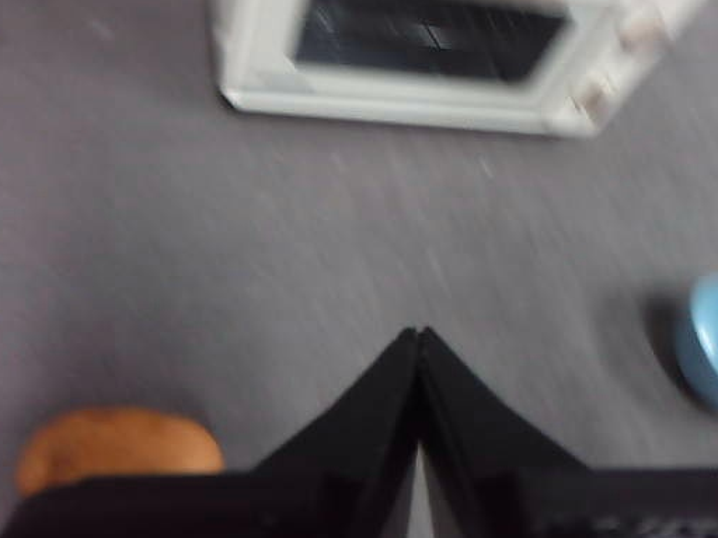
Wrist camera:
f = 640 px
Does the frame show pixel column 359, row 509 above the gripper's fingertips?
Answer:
No.
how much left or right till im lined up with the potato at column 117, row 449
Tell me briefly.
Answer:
Approximately 0.146m to the left.
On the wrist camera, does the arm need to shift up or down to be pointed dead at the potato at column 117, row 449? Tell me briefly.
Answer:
Shift down, then it points at the potato at column 117, row 449.
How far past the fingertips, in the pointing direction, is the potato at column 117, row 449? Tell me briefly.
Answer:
Something like 0.147m.
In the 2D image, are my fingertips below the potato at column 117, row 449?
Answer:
No.
